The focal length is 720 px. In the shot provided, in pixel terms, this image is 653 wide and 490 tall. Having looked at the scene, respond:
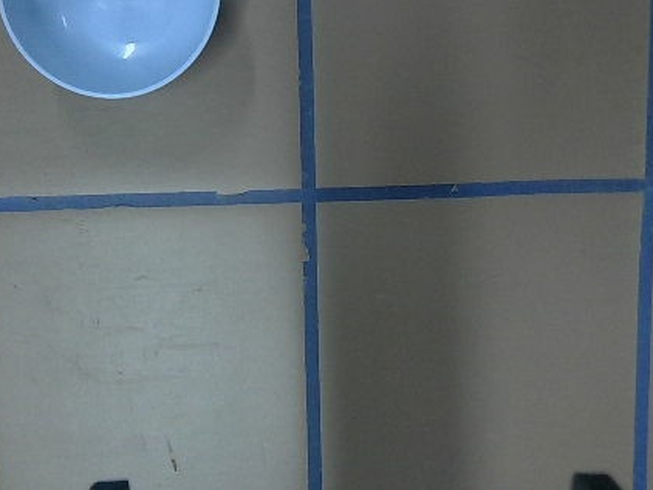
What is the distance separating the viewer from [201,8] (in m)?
0.446

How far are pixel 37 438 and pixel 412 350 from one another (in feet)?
0.918

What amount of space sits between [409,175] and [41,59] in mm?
253

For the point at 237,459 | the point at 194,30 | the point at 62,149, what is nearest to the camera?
the point at 194,30

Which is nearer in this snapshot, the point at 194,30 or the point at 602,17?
the point at 194,30

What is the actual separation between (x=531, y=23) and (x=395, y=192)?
5.79 inches

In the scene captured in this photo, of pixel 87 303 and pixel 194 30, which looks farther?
pixel 87 303

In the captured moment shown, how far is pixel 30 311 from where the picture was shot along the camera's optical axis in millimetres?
502

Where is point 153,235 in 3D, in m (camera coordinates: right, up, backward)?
(-0.122, 0.007, -0.500)

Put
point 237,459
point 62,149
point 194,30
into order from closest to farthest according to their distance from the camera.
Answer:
1. point 194,30
2. point 62,149
3. point 237,459

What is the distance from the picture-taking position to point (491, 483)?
0.540 m

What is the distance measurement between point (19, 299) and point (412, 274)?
0.919ft

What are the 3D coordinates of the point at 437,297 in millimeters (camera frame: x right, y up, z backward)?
(79, -38, -519)

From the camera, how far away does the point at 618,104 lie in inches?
20.00

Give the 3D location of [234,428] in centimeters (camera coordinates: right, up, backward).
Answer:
(-6.7, -13.4, -52.3)

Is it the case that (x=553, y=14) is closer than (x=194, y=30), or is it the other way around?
(x=194, y=30)

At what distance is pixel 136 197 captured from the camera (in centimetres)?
49.6

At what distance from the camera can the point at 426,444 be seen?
533 mm

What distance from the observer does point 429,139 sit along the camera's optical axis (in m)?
0.503

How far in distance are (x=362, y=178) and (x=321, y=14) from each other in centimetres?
11.5

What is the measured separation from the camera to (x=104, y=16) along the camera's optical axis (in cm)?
47.0

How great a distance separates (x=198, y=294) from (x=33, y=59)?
19.0cm

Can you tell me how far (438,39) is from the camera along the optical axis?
49.4cm
